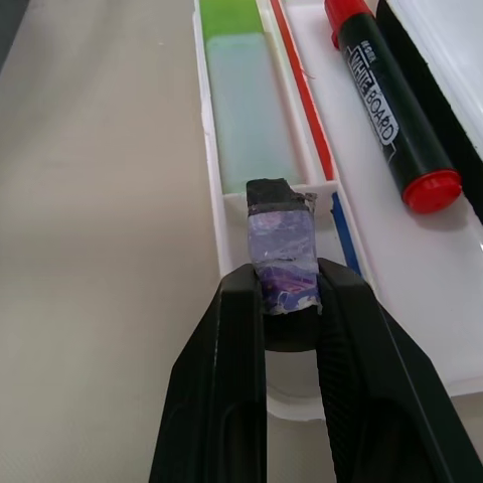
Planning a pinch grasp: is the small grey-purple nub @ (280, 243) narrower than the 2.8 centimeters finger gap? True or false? true
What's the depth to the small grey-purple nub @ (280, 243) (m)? 0.09 meters
